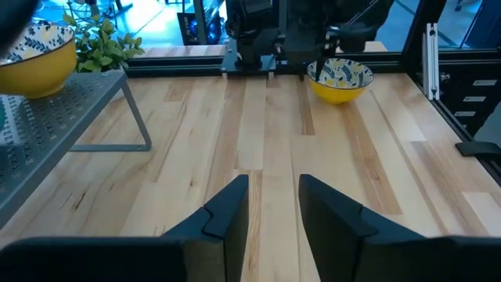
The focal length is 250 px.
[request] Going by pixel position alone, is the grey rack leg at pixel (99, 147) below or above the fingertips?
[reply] The grey rack leg at pixel (99, 147) appears above the fingertips in the photo.
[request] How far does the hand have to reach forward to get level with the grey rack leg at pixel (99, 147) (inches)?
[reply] 12.0 in in the pointing direction.
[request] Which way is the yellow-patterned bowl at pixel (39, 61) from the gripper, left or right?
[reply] My answer: left.
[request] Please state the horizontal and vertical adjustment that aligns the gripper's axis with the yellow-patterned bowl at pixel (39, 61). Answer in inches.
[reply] It's 9.0 in to the left and 1.8 in up.
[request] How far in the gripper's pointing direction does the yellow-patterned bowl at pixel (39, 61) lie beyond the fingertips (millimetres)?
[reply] 174 mm more.
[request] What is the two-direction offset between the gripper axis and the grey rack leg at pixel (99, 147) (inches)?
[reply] The in-plane displacement from the gripper axis to the grey rack leg at pixel (99, 147) amounts to 10.7 in to the left and 3.9 in down.
